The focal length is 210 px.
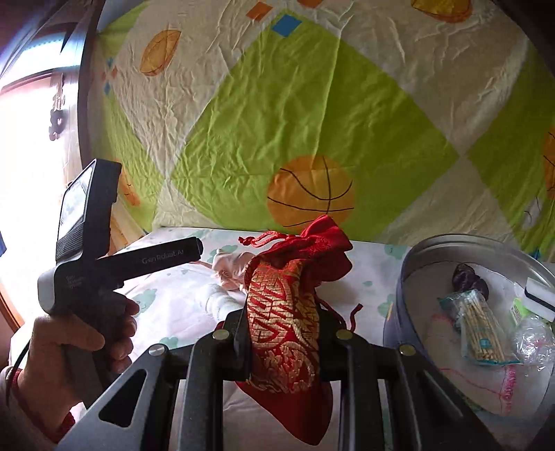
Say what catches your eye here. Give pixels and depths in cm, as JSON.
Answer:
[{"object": "red pouch", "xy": [288, 312], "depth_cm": 8.6}, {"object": "round tin", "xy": [399, 295], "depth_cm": 15.6}]

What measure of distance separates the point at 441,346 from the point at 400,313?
2.15 inches

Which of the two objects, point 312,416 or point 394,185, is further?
point 394,185

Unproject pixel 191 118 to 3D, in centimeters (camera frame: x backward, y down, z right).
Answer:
(-33.0, -22.8, -16.7)

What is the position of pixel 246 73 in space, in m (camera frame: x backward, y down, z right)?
(-0.261, -0.265, -0.054)

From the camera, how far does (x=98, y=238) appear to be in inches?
4.33

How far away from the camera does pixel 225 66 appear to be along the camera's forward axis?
263 millimetres

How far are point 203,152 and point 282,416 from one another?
0.400 meters

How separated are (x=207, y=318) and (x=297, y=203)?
229 millimetres

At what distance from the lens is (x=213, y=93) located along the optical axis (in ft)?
0.966

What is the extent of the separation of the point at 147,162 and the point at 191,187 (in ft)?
0.530

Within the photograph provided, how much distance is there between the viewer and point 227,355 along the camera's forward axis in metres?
0.075

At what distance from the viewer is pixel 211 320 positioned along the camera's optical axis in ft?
0.763

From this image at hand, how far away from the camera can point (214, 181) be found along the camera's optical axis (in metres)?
0.383

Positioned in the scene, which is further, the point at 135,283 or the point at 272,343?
the point at 135,283

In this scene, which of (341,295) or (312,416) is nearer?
(312,416)

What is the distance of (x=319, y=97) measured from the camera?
250 mm

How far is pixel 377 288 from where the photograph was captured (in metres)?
0.255
